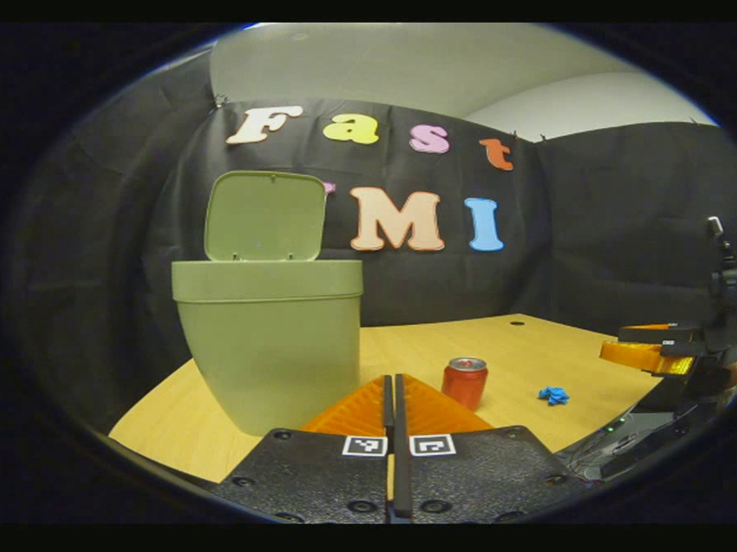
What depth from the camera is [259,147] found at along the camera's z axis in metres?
0.823

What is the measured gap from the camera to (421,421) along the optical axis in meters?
0.088

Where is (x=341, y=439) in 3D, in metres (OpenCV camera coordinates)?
(-0.011, 0.063, 0.071)

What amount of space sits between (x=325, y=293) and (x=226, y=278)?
0.094 meters

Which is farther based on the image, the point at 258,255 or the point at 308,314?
the point at 258,255

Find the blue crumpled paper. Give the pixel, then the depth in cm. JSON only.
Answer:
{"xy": [552, 395], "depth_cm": 30.0}

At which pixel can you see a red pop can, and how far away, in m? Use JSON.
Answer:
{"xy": [465, 381], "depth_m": 0.298}

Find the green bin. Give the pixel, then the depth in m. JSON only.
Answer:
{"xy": [270, 347], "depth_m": 0.226}

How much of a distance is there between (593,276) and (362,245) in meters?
0.894

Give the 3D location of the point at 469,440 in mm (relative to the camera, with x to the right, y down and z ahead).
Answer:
(32, 63, 65)

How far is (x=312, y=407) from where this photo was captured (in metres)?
0.255

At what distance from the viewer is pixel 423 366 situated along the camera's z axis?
532 millimetres

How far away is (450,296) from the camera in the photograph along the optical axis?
3.073 feet

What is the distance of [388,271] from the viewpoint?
902 millimetres

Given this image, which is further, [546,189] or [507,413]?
[546,189]

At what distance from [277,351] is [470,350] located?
0.544 m

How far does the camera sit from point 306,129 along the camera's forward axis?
0.855 metres

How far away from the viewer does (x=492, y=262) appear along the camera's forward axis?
0.946m

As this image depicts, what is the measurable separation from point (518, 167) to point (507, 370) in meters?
1.033

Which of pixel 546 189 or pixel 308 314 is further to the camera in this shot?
pixel 546 189
